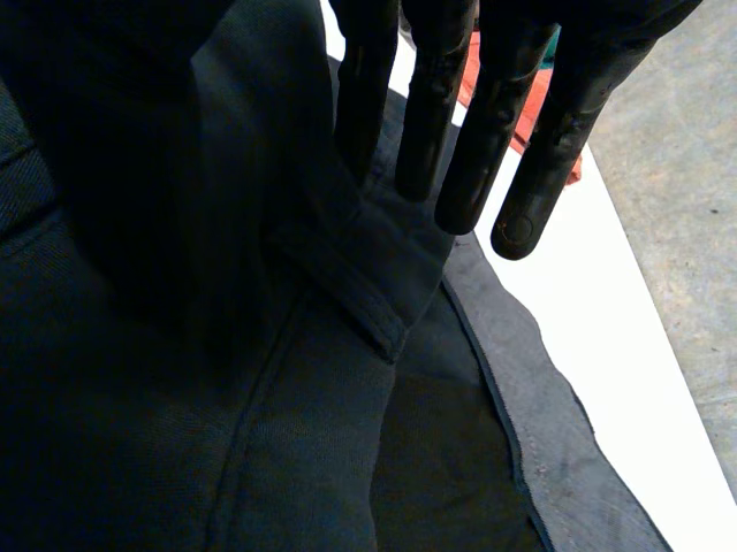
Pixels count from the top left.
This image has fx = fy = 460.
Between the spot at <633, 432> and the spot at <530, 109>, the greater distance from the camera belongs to the spot at <530, 109>.
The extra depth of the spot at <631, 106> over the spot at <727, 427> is 9.0 inches.
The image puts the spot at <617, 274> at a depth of 19.2 inches.
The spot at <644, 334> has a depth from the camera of 18.3 inches.
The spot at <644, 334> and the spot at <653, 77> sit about 17.5 inches from each other.
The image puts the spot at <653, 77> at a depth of 26.8 inches.
